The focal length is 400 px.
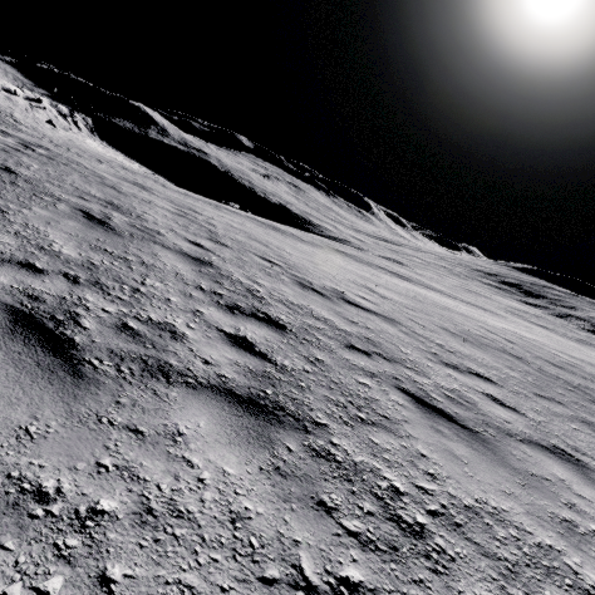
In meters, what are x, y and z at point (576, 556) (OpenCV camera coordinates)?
(2.12, 1.99, 3.07)

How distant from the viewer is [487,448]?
169 inches

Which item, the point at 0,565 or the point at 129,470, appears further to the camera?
the point at 129,470

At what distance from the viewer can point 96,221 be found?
6.36m

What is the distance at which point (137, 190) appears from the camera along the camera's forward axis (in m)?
11.9

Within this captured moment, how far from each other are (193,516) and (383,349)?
464cm

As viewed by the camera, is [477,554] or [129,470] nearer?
[129,470]

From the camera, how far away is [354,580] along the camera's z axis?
2014 millimetres

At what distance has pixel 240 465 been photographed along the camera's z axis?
8.12 ft

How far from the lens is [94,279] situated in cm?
425

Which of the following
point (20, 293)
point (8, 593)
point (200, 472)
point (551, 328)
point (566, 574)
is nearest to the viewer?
point (8, 593)

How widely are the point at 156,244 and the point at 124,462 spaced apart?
16.5ft

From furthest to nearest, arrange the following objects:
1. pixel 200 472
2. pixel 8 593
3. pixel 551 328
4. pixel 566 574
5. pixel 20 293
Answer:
pixel 551 328
pixel 20 293
pixel 566 574
pixel 200 472
pixel 8 593

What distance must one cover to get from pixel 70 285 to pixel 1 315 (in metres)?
1.00

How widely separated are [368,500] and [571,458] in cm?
376

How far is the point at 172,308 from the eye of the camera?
439 centimetres

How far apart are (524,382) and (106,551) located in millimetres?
8274

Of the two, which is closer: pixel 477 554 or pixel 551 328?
pixel 477 554

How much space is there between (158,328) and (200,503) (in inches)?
82.4

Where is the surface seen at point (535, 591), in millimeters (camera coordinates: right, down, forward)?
(1499, 1870, 2510)

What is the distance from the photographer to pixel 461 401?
17.7ft

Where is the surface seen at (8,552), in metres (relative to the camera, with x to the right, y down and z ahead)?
(-1.15, 1.01, 1.43)

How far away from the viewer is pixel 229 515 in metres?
2.06
